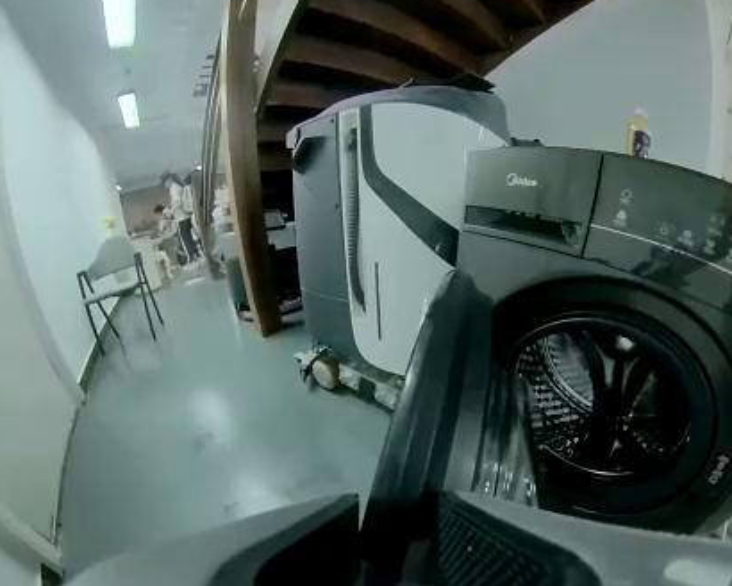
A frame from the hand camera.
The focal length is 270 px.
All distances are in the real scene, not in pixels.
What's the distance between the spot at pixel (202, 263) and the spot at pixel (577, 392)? Around 360 centimetres.
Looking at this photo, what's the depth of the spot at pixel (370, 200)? Around 72 centimetres.
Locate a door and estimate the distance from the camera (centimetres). (436, 376), 10 centimetres
